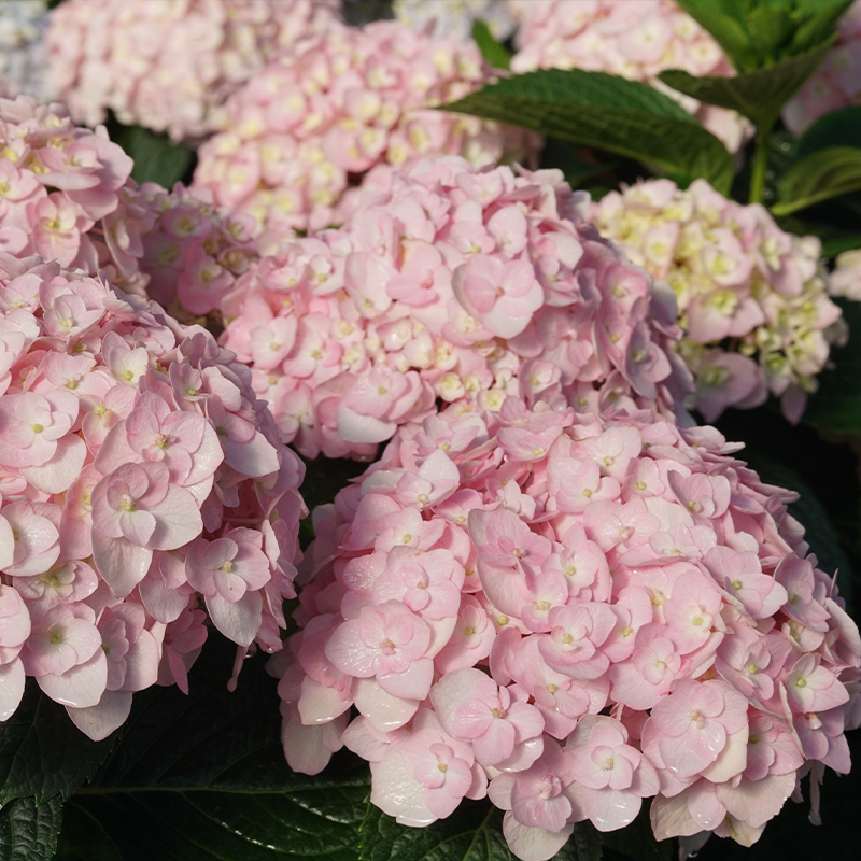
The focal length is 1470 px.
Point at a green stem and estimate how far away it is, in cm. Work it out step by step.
Position in the image: (759, 166)
Endpoints: (754, 202), (764, 128)
Apparent span = √((764 − 754)² + (202 − 128)²) = 75 px
Actual span ≈ 3.4 cm
Depth = focal length × actual span ÷ apparent span = 1470 × 3.4 ÷ 75 = 66.6 cm
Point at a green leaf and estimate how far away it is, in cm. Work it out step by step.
Position in the image: (605, 118)
Endpoints: (446, 106), (728, 153)
Apparent span = √((728 − 446)² + (153 − 106)²) = 286 px
Actual span ≈ 12.1 cm
Depth = focal length × actual span ÷ apparent span = 1470 × 12.1 ÷ 286 = 62.2 cm
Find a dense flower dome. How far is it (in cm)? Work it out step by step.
Position in the image: (449, 311)
Endpoints: (226, 327), (672, 295)
Apparent span = √((672 − 226)² + (327 − 295)²) = 447 px
Actual span ≈ 15.5 cm
Depth = focal length × actual span ÷ apparent span = 1470 × 15.5 ÷ 447 = 51.0 cm
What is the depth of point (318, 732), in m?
0.453
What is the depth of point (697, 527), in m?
0.436
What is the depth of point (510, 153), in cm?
68.8
